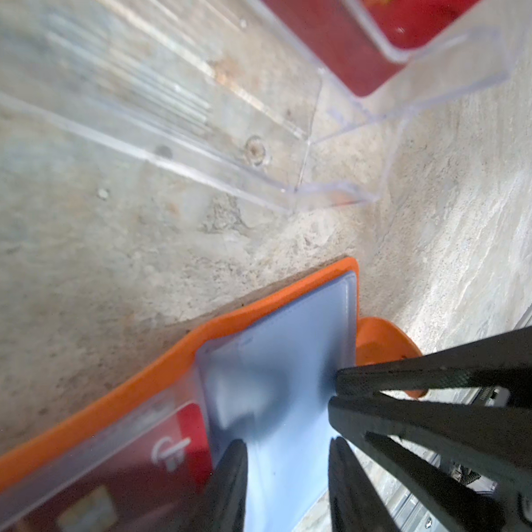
Looking at the image, how far left or right of the fingertips is the red credit card near (176, 441)?
1. 3 cm right 2. 3 cm left
2
